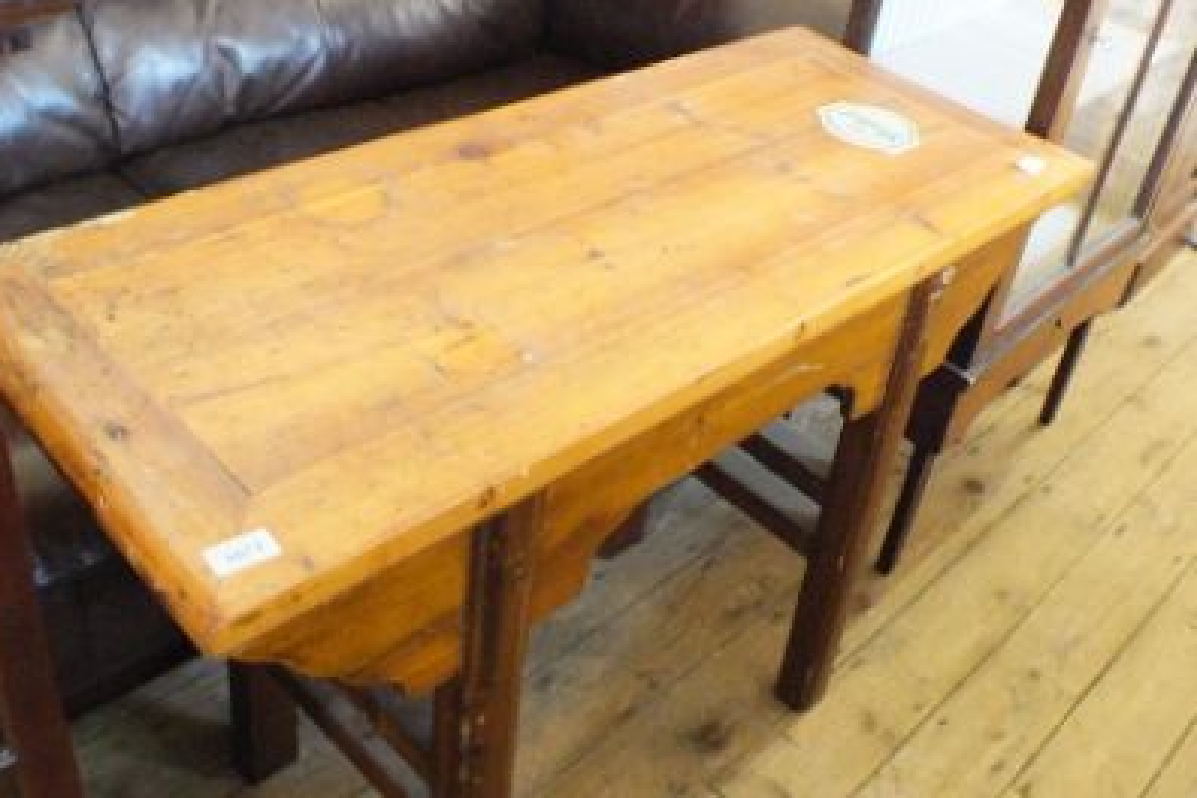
In terms of depth, which comes first from the camera: the sofa cushion at <291, 43> or the table leg at <482, 763>? Use a full sentence. -> Of the sofa cushion at <291, 43> and the table leg at <482, 763>, nearest the camera position is the table leg.
What depth does the camera see the sofa armrest at <699, 13> at? Roughly is fine. Use a full sentence. -> The estimated depth of the sofa armrest at <699, 13> from the camera is 3.0 metres.
